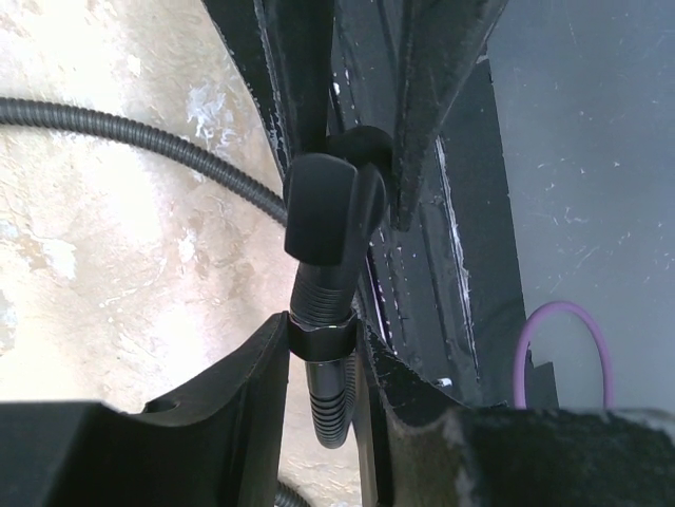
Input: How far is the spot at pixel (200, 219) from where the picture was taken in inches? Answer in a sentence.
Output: From where the picture was taken, the spot at pixel (200, 219) is about 9.9 in away.
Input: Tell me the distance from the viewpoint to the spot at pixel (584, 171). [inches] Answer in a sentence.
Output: The distance from the camera to the spot at pixel (584, 171) is 12.3 in.
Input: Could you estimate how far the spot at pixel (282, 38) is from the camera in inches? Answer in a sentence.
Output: The spot at pixel (282, 38) is at a depth of 3.2 in.
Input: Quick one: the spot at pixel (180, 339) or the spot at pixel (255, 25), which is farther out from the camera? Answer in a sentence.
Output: Of the spot at pixel (255, 25) and the spot at pixel (180, 339), the one with the larger depth is the spot at pixel (180, 339).
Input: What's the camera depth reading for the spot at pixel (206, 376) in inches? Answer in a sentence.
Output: Relative to the camera, the spot at pixel (206, 376) sits at a depth of 3.5 in.
